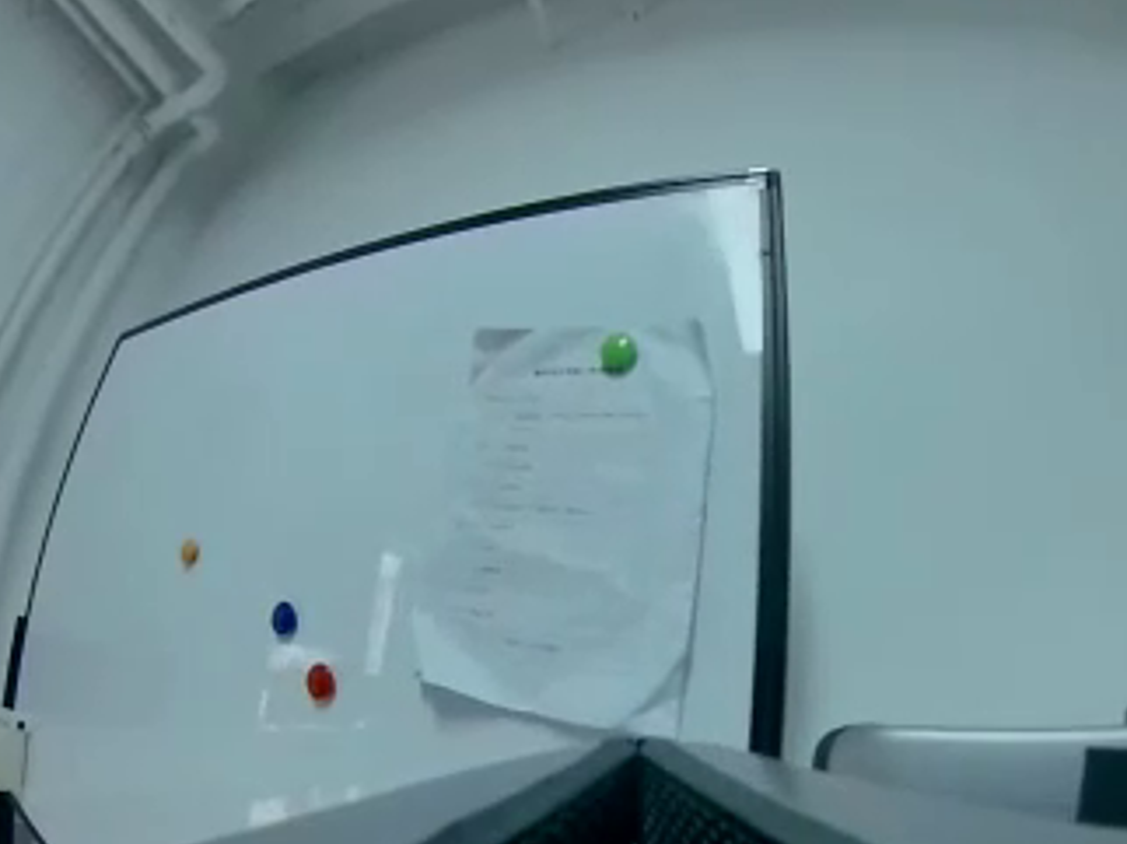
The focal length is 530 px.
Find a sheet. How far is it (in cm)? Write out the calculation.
Location: (558, 530)
Endpoints: (537, 715), (589, 326)
Apparent size = √((589 - 537)² + (715 - 326)²) = 392 px
Physical size ≈ 30.2 cm
Depth = focal length · physical size / apparent size = 530 · 30.2 / 392 = 40.8 cm
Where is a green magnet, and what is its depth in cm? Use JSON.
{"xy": [617, 355], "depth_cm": 41.2}
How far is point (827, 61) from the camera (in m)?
1.03
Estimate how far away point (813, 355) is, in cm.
80.3
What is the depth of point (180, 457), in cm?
58.0
